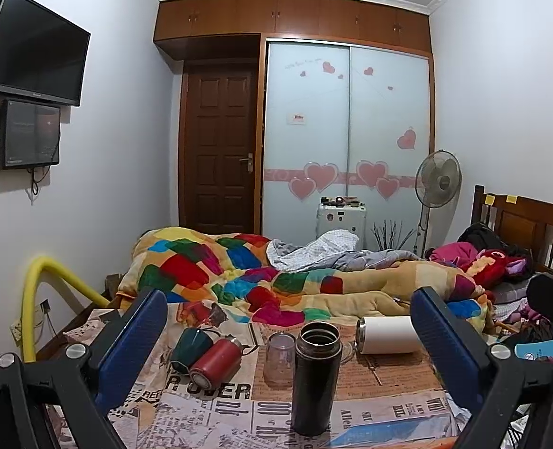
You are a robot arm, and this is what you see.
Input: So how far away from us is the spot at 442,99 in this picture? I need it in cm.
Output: The distance between the lens and the spot at 442,99 is 206.6 centimeters.
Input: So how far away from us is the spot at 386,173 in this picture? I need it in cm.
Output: The distance between the lens and the spot at 386,173 is 237.5 centimeters.
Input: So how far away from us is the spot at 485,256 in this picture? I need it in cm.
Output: The distance between the lens and the spot at 485,256 is 109.9 centimeters.
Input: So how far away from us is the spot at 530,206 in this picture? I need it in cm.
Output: The distance between the lens and the spot at 530,206 is 108.6 centimeters.
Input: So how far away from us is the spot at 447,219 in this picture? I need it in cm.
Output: The distance between the lens and the spot at 447,219 is 211.4 centimeters.
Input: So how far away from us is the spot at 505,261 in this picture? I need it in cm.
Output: The distance between the lens and the spot at 505,261 is 99.5 centimeters.
